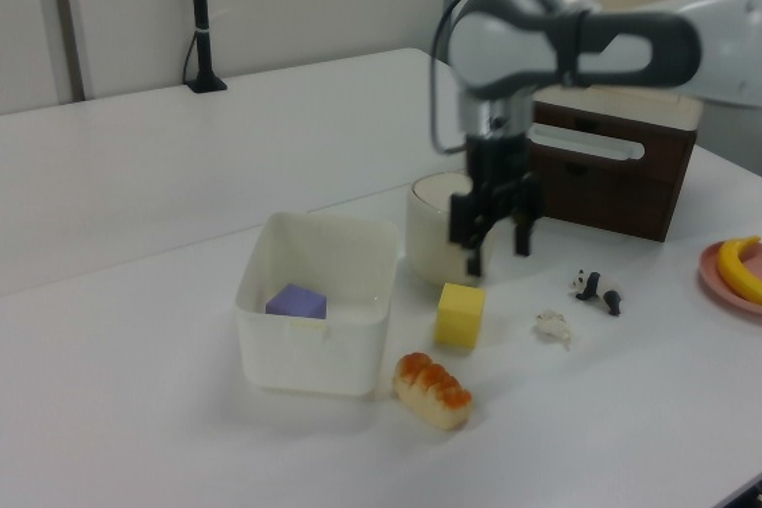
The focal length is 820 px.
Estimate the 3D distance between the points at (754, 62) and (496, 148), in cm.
33.3
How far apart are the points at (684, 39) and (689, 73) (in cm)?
2.9
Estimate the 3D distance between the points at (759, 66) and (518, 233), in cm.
43.1
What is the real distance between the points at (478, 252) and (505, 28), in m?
0.293
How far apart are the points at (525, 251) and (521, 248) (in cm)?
0.7
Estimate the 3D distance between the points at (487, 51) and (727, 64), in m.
0.217
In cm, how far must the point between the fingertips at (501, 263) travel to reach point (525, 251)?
4.3
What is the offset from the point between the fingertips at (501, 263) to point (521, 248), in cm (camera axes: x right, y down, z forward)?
2.8, -1.8, 2.7
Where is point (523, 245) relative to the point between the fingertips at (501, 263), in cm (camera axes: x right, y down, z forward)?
3.1, -2.2, 2.3
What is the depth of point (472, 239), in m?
0.958
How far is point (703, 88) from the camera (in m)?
0.690
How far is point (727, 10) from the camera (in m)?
0.663
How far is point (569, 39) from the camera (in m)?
0.723
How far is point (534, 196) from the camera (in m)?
1.023
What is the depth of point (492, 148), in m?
0.933
